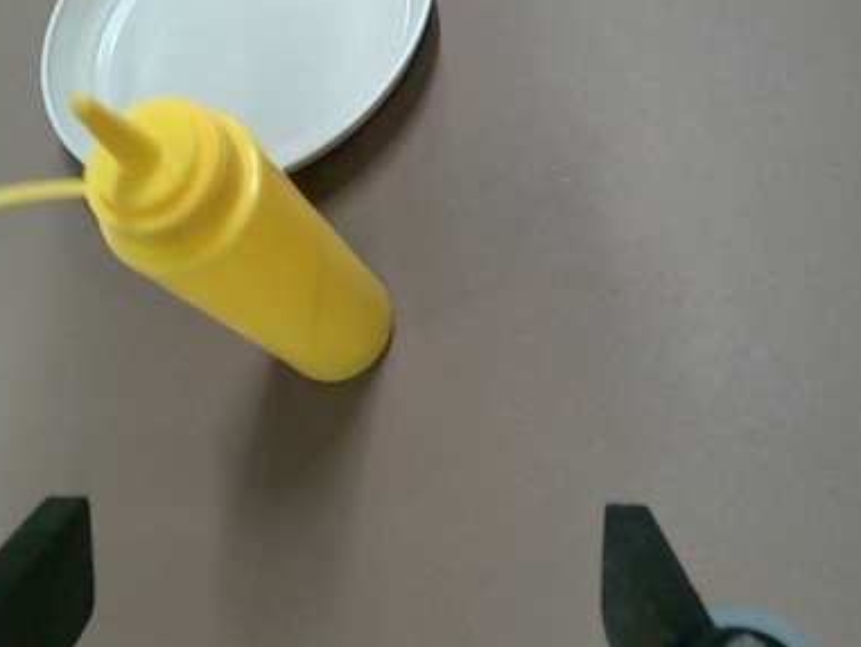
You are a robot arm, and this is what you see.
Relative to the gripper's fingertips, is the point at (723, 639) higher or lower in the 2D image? Lower.
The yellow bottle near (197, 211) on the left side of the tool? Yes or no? Yes.
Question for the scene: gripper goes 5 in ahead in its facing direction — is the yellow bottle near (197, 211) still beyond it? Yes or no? No.
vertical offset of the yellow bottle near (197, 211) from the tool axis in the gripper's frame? Up: 2.0 in.
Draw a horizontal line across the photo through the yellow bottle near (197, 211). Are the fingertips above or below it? Below.
